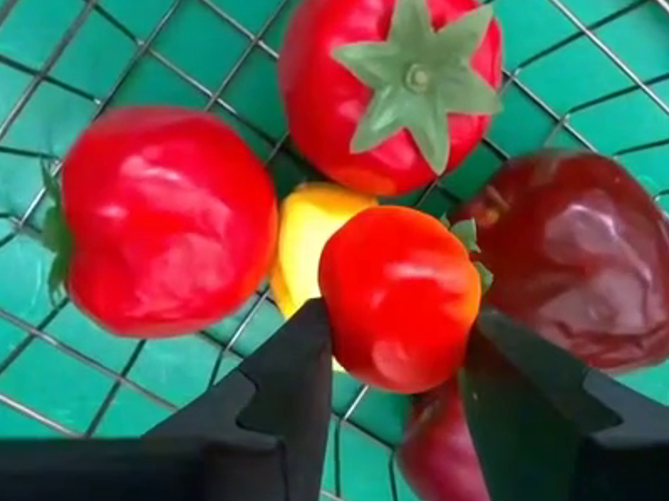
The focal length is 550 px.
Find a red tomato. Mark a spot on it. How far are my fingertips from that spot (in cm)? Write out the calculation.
Where the fingertips would meet: at (408, 329), depth ≈ 10.9 cm
Red tomato: at (399, 278), depth ≈ 9.2 cm
Ahead = object depth - fingertip depth = 9.2 - 10.9 = -1.7 cm
Right of the fingertips ≈ -0.3 cm
Down from the fingertips ≈ -1.1 cm
Straight-line distance = √(ahead² + right² + down²) = √((-1.7)² + (-0.3)² + (-1.1)²) = 2.0 cm
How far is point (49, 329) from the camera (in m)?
0.20
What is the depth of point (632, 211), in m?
0.16
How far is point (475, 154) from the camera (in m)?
0.22
